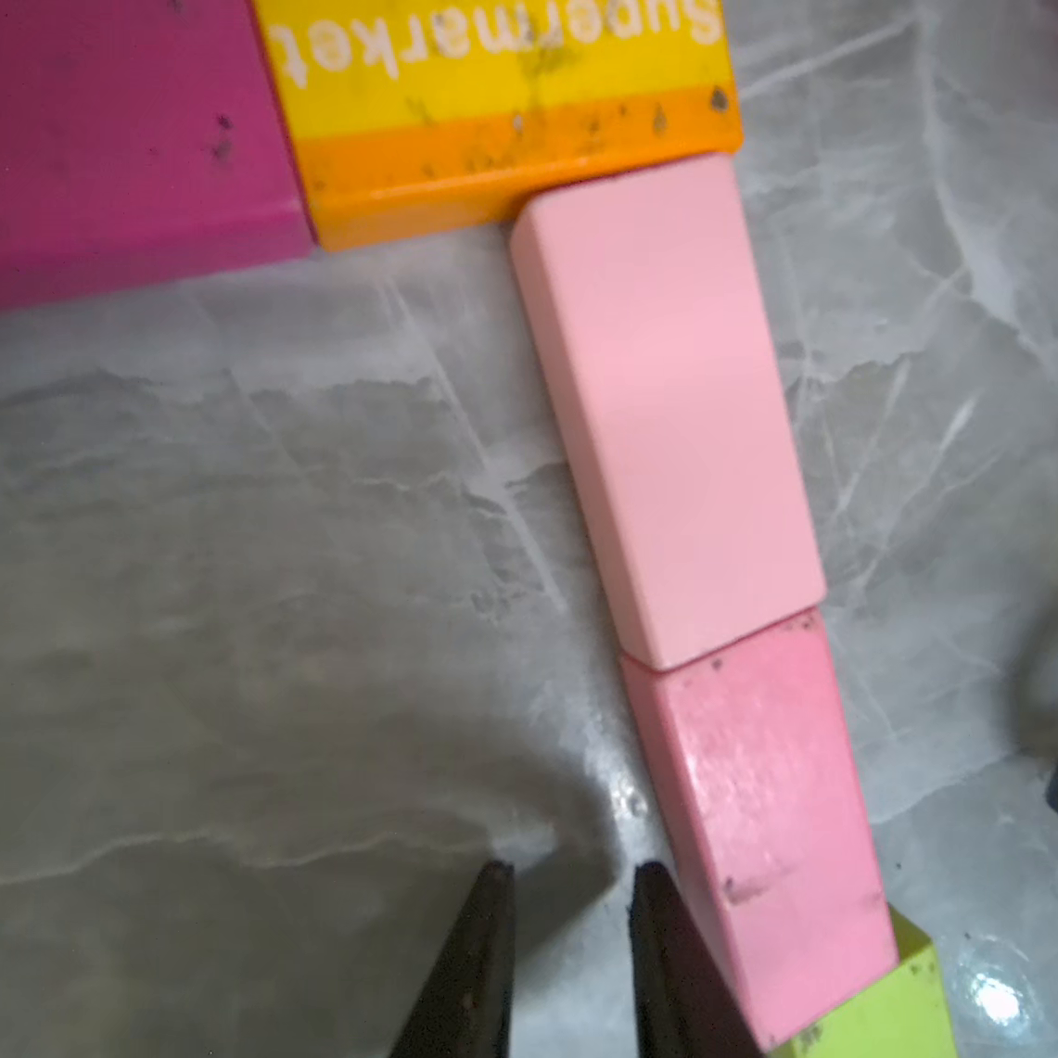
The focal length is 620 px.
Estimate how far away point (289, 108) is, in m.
0.068
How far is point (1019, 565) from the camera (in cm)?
12.3
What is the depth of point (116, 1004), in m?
0.084
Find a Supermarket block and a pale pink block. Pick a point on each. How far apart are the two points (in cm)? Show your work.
Supermarket block: pixel (454, 109), depth ≈ 7.3 cm
Pale pink block: pixel (633, 261), depth ≈ 8.0 cm
Gap in the image plane ≈ 2.6 cm
Depth gap = 8.0 - 7.3 = 0.7 cm
Straight-line distance = √(gap in the image plane² + depth gap²) = √(2.6² + 0.7²) = 2.7 cm
